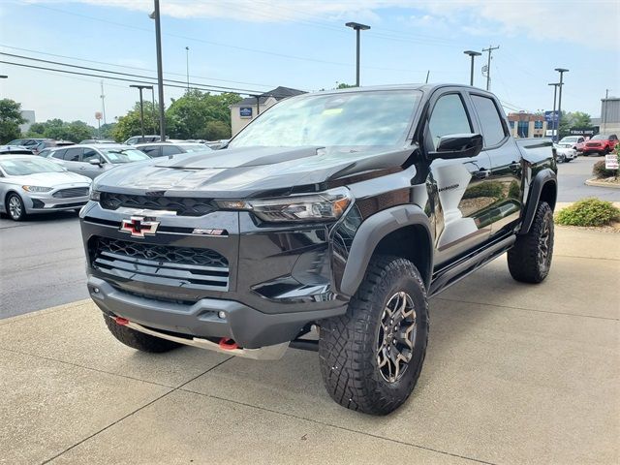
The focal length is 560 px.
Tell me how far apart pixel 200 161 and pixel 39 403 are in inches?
69.3

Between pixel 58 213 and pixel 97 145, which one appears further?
pixel 97 145

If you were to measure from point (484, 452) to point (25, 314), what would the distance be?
421cm

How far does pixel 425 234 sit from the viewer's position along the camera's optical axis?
346 centimetres

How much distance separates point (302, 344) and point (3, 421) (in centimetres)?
176

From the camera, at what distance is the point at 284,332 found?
9.12ft

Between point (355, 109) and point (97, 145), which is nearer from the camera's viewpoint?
point (355, 109)

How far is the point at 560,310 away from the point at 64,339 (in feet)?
13.8

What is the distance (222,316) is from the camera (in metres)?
2.68

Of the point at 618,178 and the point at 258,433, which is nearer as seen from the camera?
the point at 258,433

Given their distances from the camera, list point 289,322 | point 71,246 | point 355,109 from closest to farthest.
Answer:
point 289,322 < point 355,109 < point 71,246

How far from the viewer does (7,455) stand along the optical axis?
2.85 metres

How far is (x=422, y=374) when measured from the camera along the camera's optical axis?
371cm

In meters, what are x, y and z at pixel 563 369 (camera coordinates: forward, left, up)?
(3.75, -1.69, -0.91)

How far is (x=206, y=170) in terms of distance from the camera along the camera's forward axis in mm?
3045

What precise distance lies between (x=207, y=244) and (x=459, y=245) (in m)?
2.09

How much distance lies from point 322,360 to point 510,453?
1035 mm

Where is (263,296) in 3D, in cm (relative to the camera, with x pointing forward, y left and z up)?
(268, 22, -31)

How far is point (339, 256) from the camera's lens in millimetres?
2725

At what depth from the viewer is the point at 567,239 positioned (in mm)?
8445

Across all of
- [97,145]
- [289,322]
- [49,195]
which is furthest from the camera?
[97,145]

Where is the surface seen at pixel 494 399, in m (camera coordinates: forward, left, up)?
(3.34, -1.10, -0.99)

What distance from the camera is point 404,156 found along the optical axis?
3.38 m
